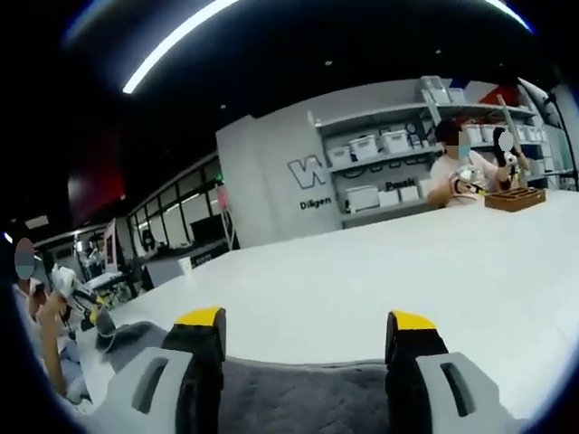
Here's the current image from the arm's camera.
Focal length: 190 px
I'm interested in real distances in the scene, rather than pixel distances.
### Report the point-to-point distance between the spot at <208, 281> and the spot at <261, 169>. A rough figure will do. Answer in a sentence.
My estimate is 2411 mm.

### Order the spot at <208, 281> and the spot at <351, 293> by distance to the camera: which is closest? Answer in a sentence.
That would be the spot at <351, 293>.

### Check which of the spot at <416, 107> and the spot at <306, 354> is farther from the camera. Answer in a sentence.
I think the spot at <416, 107>.

### In terms of distance from the camera, does the spot at <456, 212> exceed the spot at <241, 228>? (Y/N)
N

### How much distance separates the camera from the spot at <261, 169>? A rough figure will do. Tell me briefly.
2809 mm or so.

